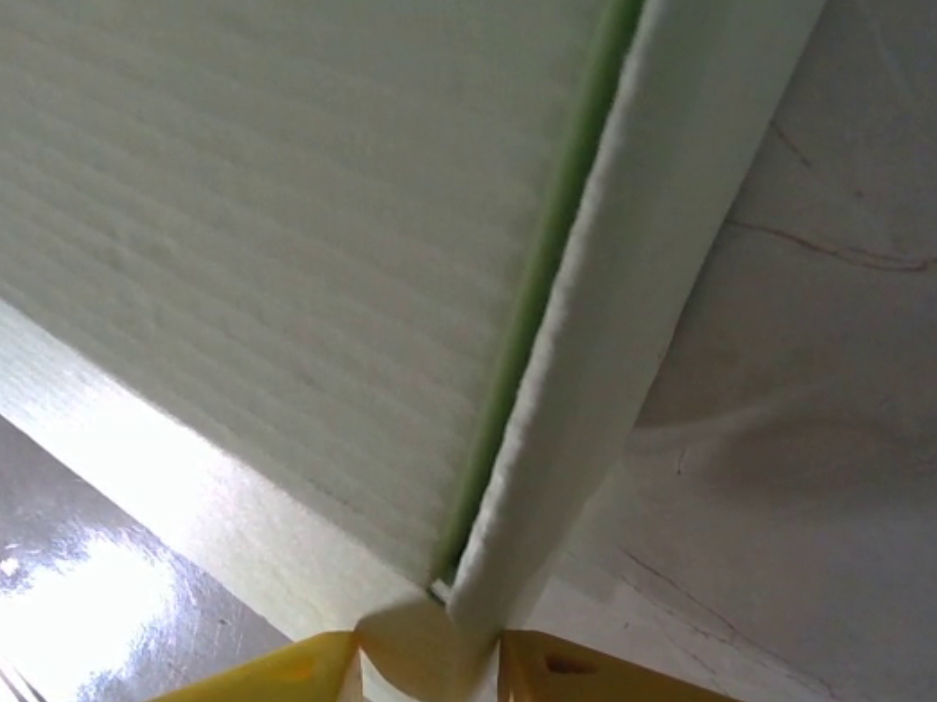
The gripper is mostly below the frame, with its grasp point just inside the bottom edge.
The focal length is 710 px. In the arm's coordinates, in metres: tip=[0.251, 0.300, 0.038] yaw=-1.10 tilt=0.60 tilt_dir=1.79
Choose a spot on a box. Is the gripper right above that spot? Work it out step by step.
Box: pixel (300, 241)
Where the gripper would land: (428, 670)
Offset right in the image ≈ -0.005 m
Offset up in the image ≈ 0.056 m
Image right, in the arm's axes = (cos(yaw), sin(yaw)) = (cos(-1.10), sin(-1.10)) = (0.454, -0.891)
Image up, in the arm's axes = (-sin(yaw), cos(yaw)) = (0.891, 0.454)
Move = offset right · image right + offset up · image up = -0.005 · (0.454, -0.891) + 0.056 · (0.891, 0.454) = (0.048, 0.030) m
Target = tip + move = (0.251, 0.300) + (0.048, 0.030) = (0.299, 0.330) m
Distance to move = √(0.048² + 0.030²) = 0.057 m
Lined up (within 0.02 m)? 0.057 ≥ 0.02, so no
